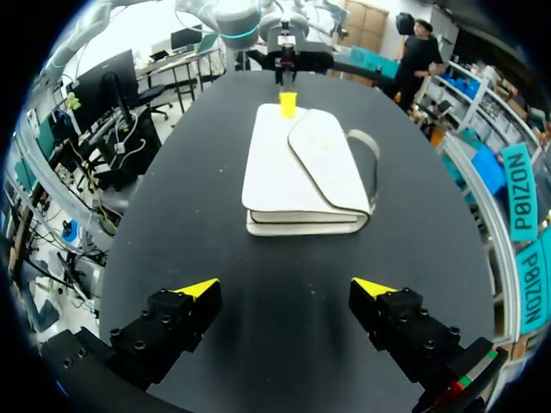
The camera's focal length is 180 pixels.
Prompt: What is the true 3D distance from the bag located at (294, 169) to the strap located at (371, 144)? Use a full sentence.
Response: Taking depth into account, the bag located at (294, 169) and the strap located at (371, 144) are 23.8 centimetres apart.

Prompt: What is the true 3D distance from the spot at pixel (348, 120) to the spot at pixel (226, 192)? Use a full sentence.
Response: Taking depth into account, the spot at pixel (348, 120) and the spot at pixel (226, 192) are 32.5 centimetres apart.

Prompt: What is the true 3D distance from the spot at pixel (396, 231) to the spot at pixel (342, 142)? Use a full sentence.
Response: Taking depth into account, the spot at pixel (396, 231) and the spot at pixel (342, 142) are 14.4 centimetres apart.

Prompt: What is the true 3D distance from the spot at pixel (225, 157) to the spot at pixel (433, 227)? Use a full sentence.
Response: Taking depth into account, the spot at pixel (225, 157) and the spot at pixel (433, 227) are 35.9 centimetres apart.

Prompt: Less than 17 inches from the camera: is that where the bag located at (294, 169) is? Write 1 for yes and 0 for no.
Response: 1

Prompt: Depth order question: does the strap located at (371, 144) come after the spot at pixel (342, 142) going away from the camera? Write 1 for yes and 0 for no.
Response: 1

